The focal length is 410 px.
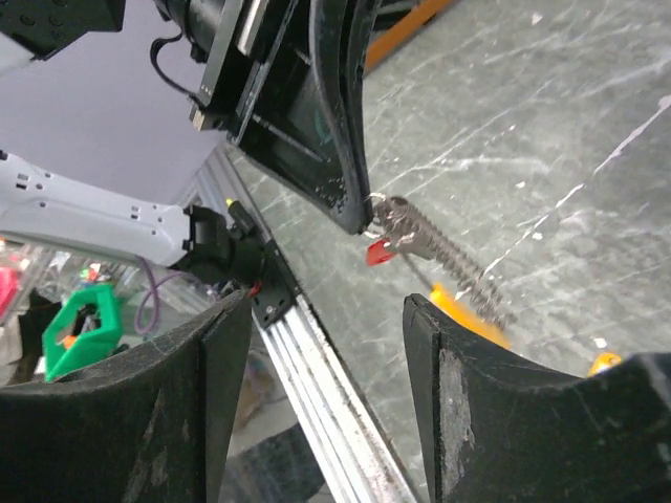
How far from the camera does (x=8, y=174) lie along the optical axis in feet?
1.23

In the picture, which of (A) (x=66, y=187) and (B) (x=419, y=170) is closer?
(A) (x=66, y=187)

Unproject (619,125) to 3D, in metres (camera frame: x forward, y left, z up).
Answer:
(0.386, -0.261, 0.117)

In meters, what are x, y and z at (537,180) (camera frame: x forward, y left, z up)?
(0.419, -0.198, 0.069)

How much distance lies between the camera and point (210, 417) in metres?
0.10

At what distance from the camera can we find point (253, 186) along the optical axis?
700 mm

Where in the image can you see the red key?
[379, 252]

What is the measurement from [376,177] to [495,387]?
1.630 ft

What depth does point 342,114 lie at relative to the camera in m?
0.20

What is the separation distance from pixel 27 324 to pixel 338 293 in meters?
1.35

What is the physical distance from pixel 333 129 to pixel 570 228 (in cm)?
29.4

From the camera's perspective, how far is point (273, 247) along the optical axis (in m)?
0.62

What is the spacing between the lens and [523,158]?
0.43 m

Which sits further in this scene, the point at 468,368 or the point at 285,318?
the point at 285,318

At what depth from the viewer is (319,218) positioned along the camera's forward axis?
58.8 cm

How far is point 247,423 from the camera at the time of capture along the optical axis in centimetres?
56.9

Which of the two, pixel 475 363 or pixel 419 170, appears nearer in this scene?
pixel 475 363

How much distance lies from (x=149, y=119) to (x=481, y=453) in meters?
0.77
